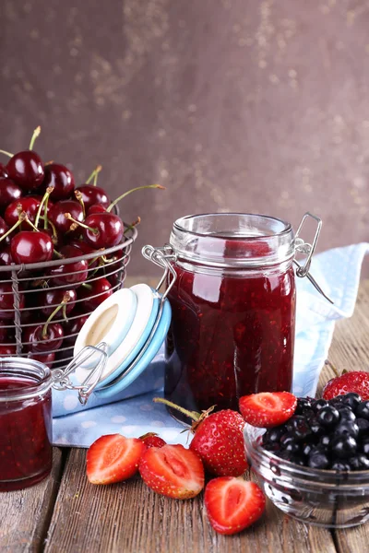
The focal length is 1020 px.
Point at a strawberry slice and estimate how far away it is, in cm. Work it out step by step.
Location: (172, 471)
Endpoints: (141, 459), (203, 483)
Size in the image = sqrt((203 - 141)^2 + (483 - 459)^2) = 66 px
Actual size: about 3.3 cm
Distance from the camera = focal length * actual size / size in the image = 1020 * 3.3 / 66 = 51.0 cm
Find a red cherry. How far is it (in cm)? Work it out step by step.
Location: (26, 166)
Endpoints: (23, 189), (38, 126)
Size in the image = sqrt((38 - 23)^2 + (189 - 126)^2) = 65 px
Actual size: about 4.0 cm
Distance from the camera = focal length * actual size / size in the image = 1020 * 4.0 / 65 = 62.8 cm
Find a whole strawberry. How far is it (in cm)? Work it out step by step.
Location: (217, 440)
Endpoints: (160, 397), (243, 473)
Size in the image = sqrt((243 - 160)^2 + (473 - 397)^2) = 113 px
Actual size: about 5.8 cm
Distance from the camera = focal length * actual size / size in the image = 1020 * 5.8 / 113 = 52.4 cm
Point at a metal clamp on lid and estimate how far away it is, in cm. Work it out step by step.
Location: (308, 252)
Endpoints: (305, 213), (326, 299)
Size in the image = sqrt((326 - 305)^2 + (299 - 213)^2) = 89 px
Actual size: about 5.4 cm
Distance from the camera = focal length * actual size / size in the image = 1020 * 5.4 / 89 = 61.9 cm
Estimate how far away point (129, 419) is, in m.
0.604
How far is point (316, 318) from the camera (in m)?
0.750
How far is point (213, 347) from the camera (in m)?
0.577
